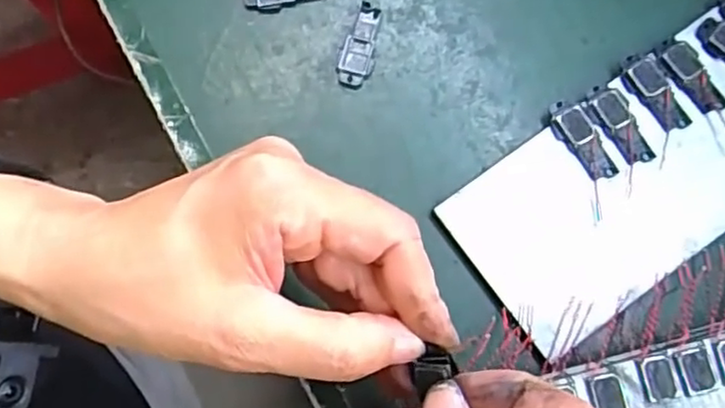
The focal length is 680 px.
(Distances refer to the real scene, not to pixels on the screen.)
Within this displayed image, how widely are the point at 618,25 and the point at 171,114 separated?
20.9 cm

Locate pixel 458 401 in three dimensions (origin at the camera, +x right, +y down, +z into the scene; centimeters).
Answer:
(3.0, 6.2, 21.4)

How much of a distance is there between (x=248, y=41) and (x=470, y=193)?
12.3 centimetres

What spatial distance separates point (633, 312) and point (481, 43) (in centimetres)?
13.7

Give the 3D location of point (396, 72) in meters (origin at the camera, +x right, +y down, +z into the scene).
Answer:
(0.015, -0.060, 0.312)

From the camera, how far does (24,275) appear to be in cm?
21.5

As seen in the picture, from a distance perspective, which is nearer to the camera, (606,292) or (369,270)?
(369,270)

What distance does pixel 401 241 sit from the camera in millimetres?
207

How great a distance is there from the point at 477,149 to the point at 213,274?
14.8 centimetres

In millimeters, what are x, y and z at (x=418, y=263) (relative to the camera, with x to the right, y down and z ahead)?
(17, 18, 209)

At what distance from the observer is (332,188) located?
0.672 ft

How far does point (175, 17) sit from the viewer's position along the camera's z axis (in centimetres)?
31.3

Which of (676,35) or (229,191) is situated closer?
(229,191)

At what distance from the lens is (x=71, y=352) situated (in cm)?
34.8

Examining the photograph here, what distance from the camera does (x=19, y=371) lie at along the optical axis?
250mm

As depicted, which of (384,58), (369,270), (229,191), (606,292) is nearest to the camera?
(229,191)

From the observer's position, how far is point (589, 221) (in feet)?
0.958

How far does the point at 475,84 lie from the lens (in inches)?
12.23

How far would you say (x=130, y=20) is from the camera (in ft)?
1.027

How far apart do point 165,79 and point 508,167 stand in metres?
0.160

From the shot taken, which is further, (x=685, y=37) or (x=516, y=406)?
(x=685, y=37)

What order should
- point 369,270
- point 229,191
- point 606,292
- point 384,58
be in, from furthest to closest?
point 384,58 > point 606,292 > point 369,270 > point 229,191

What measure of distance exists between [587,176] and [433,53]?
88 millimetres
